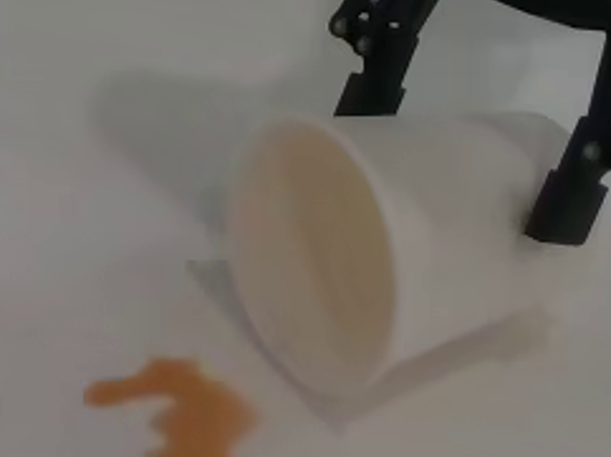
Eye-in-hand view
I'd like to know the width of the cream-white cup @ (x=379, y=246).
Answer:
approximately 2.4 inches
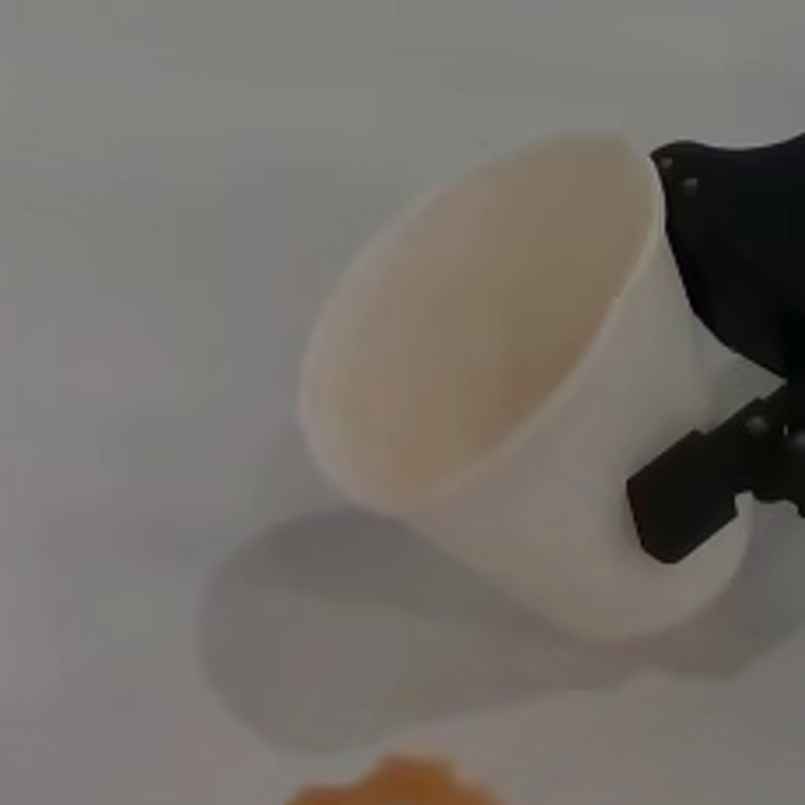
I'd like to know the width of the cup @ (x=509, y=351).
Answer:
approximately 2.9 inches
